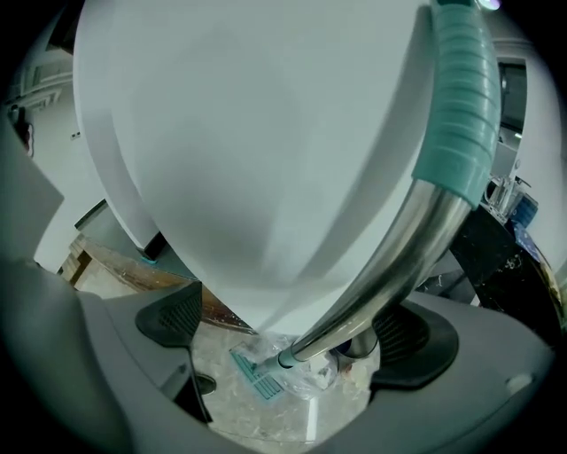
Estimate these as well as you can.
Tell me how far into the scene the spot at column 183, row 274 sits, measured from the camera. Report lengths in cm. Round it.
approx. 60 cm
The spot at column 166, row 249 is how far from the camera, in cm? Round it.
approx. 72 cm
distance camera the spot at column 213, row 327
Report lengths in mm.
approx. 626 mm
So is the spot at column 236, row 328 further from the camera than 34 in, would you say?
no
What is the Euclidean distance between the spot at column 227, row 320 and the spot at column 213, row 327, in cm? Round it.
approx. 34 cm
